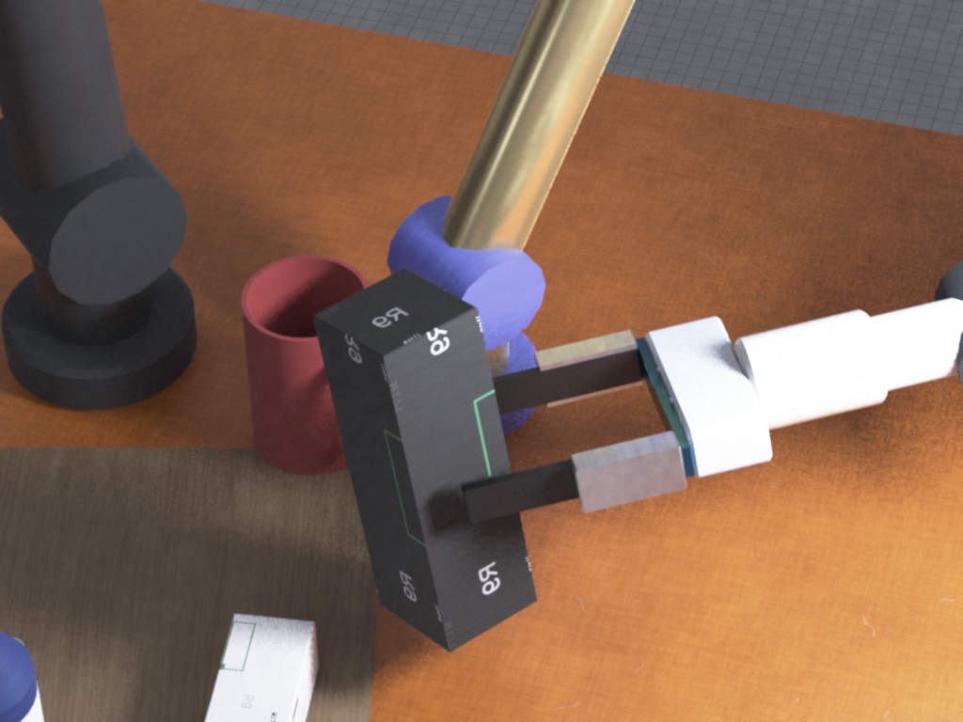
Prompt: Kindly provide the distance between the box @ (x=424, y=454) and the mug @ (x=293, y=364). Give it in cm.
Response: 20

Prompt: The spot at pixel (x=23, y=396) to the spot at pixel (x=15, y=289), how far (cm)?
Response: 7

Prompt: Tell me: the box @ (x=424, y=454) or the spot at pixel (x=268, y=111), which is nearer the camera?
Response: box @ (x=424, y=454)

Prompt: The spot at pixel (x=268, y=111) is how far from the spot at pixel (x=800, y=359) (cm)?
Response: 60

